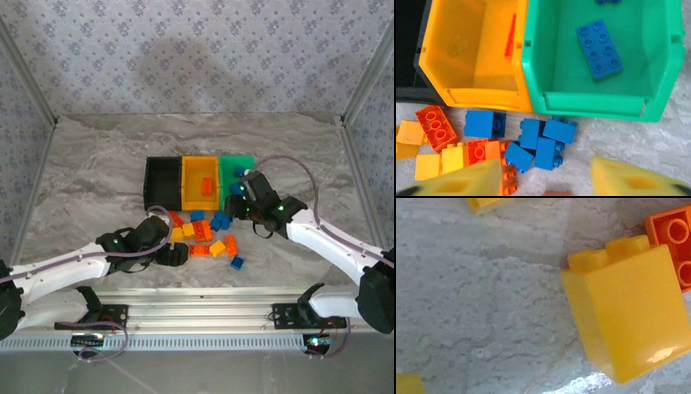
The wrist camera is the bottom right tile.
What width must the gripper clear to close on the yellow brick at (629, 309)? (Unit: millimeters) Roughly is fine. Reply in plain English.
It measures about 40 mm.

Give me the range from the camera to the yellow brick at (629, 309). (Unit: millimeters) Roughly is fine. Reply in plain English.
About 126 mm from the camera.

